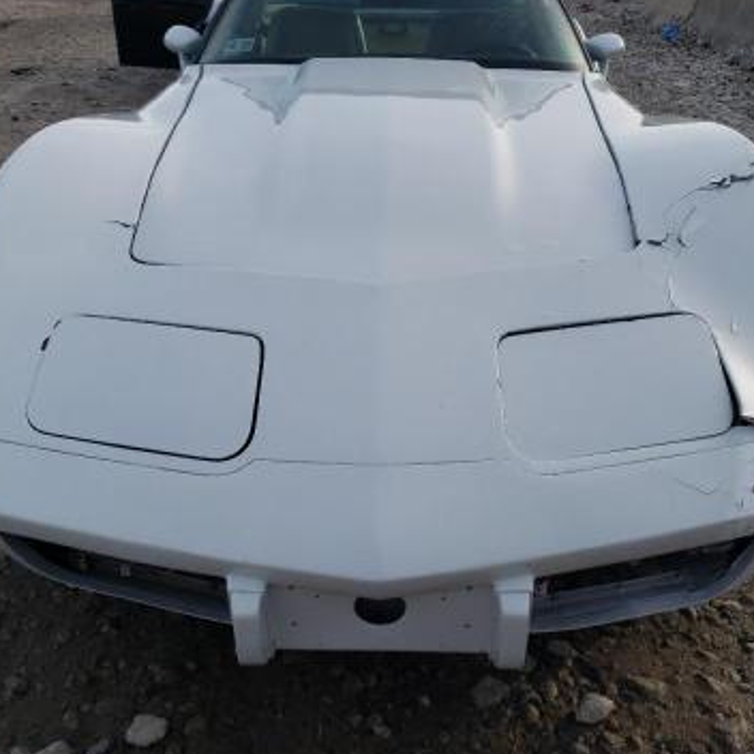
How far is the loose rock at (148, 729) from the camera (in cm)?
185.5
